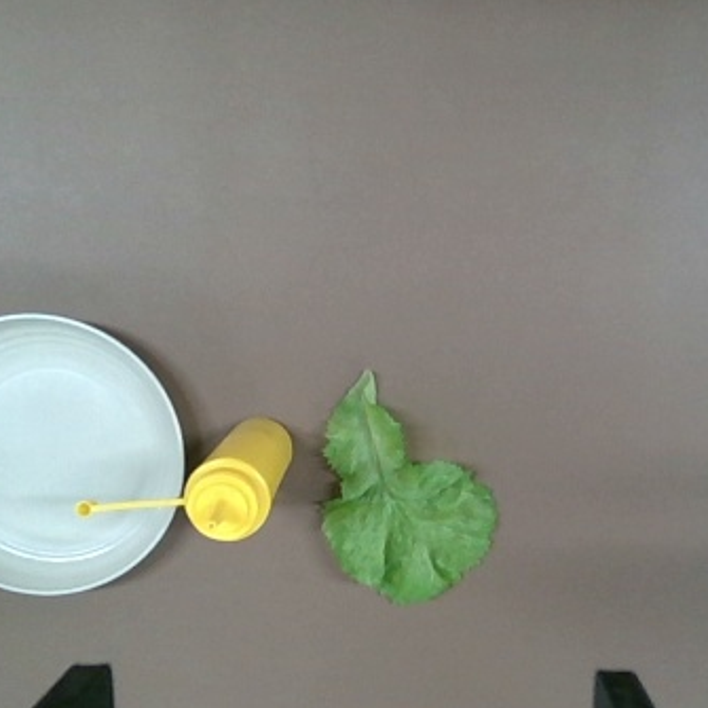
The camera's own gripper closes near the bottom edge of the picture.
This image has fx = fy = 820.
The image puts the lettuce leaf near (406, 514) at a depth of 59 cm.
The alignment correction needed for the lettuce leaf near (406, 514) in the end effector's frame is 1 cm to the right and 8 cm down.
